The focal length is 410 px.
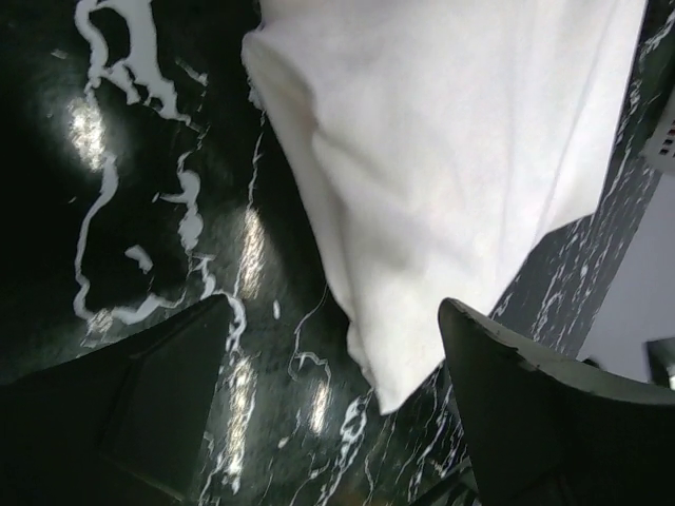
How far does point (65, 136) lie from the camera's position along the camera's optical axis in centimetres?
11.2

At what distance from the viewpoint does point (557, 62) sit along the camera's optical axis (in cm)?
19.6

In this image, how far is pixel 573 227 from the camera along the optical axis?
0.419 m

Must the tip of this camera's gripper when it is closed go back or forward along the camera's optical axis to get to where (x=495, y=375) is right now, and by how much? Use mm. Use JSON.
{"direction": "back", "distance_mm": 49}

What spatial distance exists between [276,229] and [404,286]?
0.192ft

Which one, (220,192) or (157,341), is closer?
(157,341)

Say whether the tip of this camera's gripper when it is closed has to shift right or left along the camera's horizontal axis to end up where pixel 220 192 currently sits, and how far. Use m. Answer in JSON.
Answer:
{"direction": "left", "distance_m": 0.041}

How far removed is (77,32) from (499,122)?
15.0cm

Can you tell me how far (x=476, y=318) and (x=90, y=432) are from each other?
0.324ft

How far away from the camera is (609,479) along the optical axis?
6.1cm

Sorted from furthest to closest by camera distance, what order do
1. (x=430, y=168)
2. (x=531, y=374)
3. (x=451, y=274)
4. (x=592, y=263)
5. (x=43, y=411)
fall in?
1. (x=592, y=263)
2. (x=451, y=274)
3. (x=430, y=168)
4. (x=531, y=374)
5. (x=43, y=411)

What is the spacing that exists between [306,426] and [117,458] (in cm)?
18.5

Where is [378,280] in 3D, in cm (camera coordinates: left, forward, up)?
(-1.6, 16.6, -1.0)

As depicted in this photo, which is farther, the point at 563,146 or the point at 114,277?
the point at 563,146

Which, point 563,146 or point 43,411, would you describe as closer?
point 43,411

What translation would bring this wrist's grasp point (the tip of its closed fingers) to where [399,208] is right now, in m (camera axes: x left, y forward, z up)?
(-0.024, 0.000, 0.037)

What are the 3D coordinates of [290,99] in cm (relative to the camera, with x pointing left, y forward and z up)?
(1.4, 11.9, 4.6)

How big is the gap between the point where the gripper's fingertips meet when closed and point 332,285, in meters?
0.027

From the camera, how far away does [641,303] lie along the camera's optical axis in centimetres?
66.6

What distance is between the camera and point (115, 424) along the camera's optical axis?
7.5 cm

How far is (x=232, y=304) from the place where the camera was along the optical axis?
173 mm

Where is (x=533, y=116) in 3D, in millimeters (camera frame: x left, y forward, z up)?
(-93, 196, 67)

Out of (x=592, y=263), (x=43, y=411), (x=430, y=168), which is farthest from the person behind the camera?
(x=592, y=263)

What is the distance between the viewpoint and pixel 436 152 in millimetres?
150

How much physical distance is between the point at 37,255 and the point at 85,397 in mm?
75

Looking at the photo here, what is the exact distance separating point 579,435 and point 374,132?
97 mm

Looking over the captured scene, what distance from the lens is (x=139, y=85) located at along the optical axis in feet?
0.390
